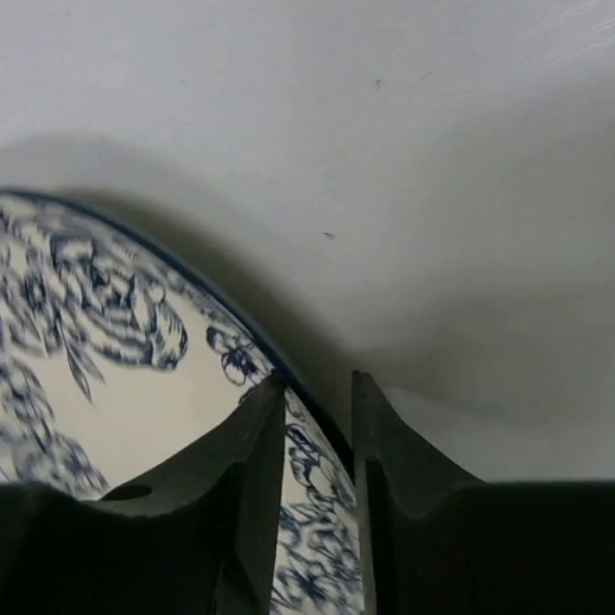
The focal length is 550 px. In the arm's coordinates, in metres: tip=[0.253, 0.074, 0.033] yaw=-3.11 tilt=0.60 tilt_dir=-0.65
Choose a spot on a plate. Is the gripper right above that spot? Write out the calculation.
Plate: pixel (91, 356)
Spot straight below the gripper: (320, 383)
Error right in the image ≈ -0.084 m
Error up in the image ≈ -0.012 m (as if seen from straight overhead; perspective puts the point's pixel above the landing spot)
Image right, in the arm's axes = (cos(yaw), sin(yaw)) = (cos(-3.11), sin(-3.11)) = (-1.000, -0.032)
Image up, in the arm's axes = (-sin(yaw), cos(yaw)) = (0.032, -1.000)
Move = error right × image right + error up × image up = -0.084 × (-1.000, -0.032) + (-0.012) × (0.032, -1.000) = (0.084, 0.015) m
New position = tip + move = (0.253, 0.074) + (0.084, 0.015) = (0.337, 0.089) m
Length of the move = √(0.084² + 0.015²) = 0.085 m
Lined up (within 0.02 m)? 0.085 ≥ 0.02, so no
